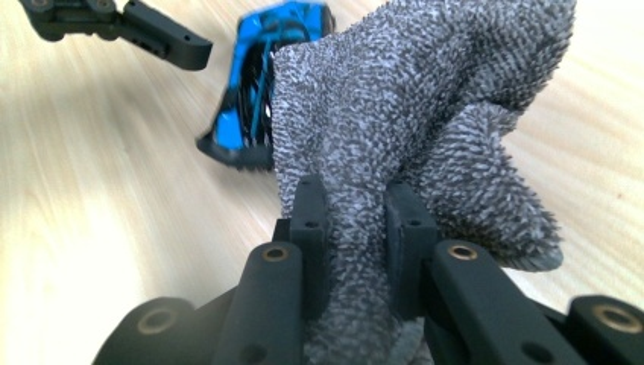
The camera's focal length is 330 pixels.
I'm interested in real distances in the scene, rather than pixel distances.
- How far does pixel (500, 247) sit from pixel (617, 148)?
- approx. 0.134 metres
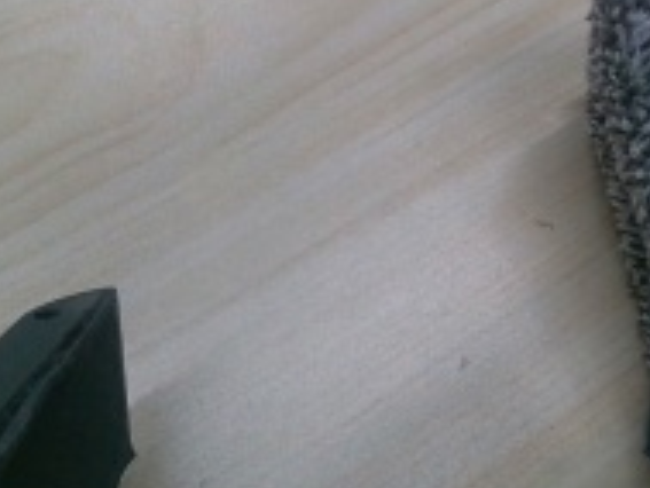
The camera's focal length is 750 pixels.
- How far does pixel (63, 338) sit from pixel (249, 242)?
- approx. 0.053 metres
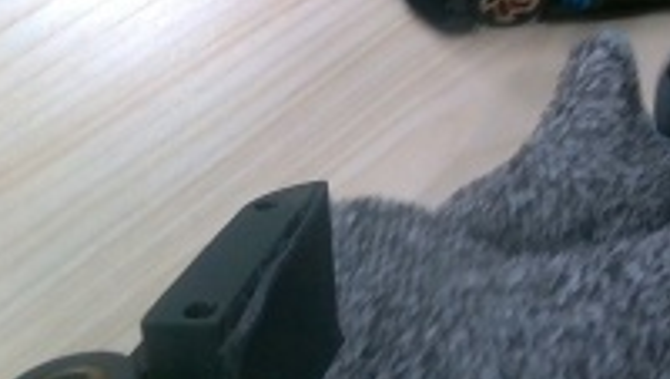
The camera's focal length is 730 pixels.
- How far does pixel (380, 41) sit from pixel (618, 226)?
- approx. 0.102 metres
